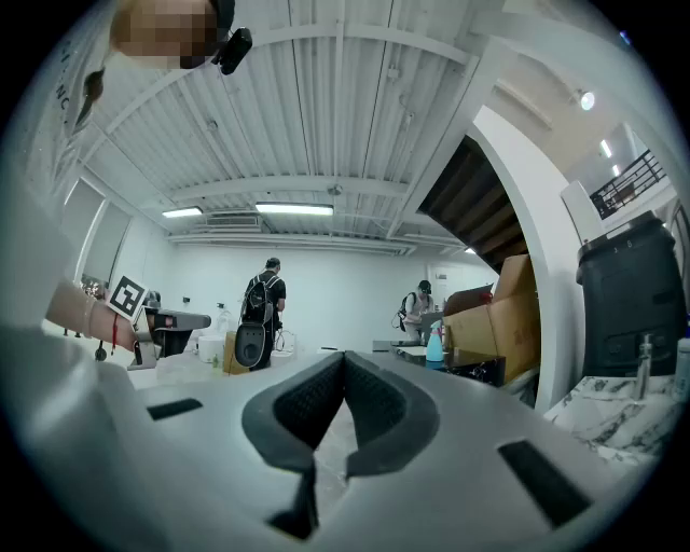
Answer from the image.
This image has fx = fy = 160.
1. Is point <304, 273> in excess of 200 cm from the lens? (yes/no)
yes
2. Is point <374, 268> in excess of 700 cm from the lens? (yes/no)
no
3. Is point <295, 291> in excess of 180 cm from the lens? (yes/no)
yes
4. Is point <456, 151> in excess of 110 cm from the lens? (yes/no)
yes
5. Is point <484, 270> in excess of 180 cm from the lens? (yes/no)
yes
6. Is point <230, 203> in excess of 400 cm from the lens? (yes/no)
no
